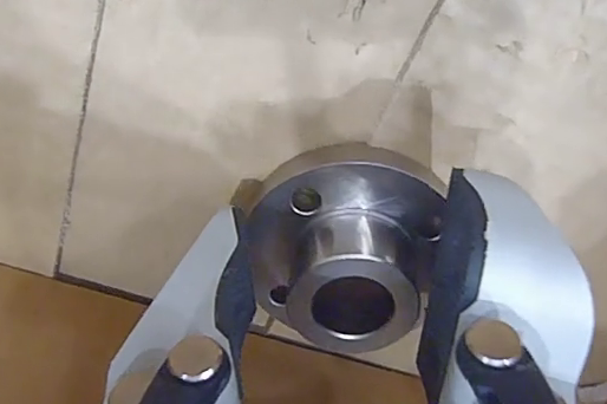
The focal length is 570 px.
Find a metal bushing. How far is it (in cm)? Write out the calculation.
Pixel: (343, 228)
Edge pixels: (314, 343), (356, 144)
Apparent span = sqrt((356 - 314)**2 + (343 - 144)**2) = 203 px
Actual span ~ 4.6 cm
Depth = focal length * actual span / apparent span = 570 * 4.6 / 203 = 12.9 cm
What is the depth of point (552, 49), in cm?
11.4
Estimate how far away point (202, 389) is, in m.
0.08
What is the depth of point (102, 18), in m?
0.11
